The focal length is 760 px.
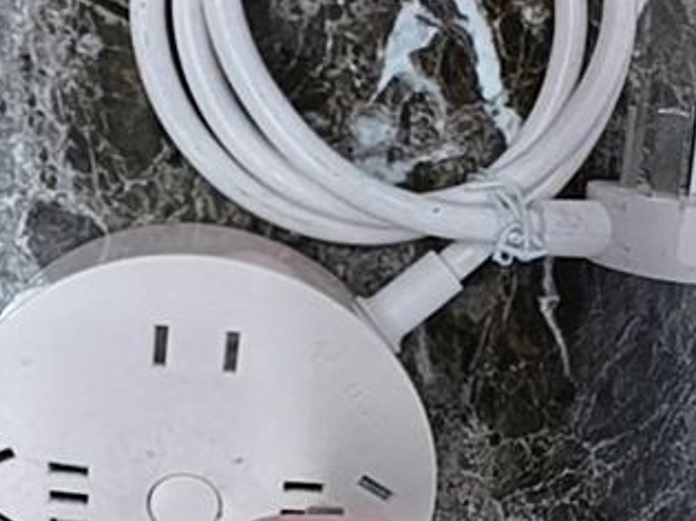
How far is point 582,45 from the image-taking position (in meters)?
0.151

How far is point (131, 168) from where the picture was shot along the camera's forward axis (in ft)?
0.491

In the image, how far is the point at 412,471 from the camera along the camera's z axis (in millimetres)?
144

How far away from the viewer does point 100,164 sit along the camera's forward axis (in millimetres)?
148

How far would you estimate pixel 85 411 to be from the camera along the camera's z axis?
0.426ft

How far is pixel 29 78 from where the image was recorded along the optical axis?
5.57 inches

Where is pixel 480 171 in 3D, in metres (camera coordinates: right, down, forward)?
(0.027, -0.018, 0.151)

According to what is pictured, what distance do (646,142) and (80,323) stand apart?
0.128 metres

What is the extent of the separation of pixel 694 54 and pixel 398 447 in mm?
115

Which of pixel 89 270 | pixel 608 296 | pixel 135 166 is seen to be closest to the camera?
pixel 89 270

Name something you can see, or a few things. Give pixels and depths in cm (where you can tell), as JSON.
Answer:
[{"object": "round pale-pink multi-outlet socket disc", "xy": [131, 429], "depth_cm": 13.2}, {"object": "coiled white cable", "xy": [175, 25]}]

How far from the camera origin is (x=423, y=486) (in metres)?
0.145

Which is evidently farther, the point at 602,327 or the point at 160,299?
the point at 602,327

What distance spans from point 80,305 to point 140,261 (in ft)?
0.044

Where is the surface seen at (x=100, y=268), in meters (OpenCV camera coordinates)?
(-0.042, 0.001, 0.124)

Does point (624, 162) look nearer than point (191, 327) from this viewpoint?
No

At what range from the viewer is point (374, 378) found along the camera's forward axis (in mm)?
138
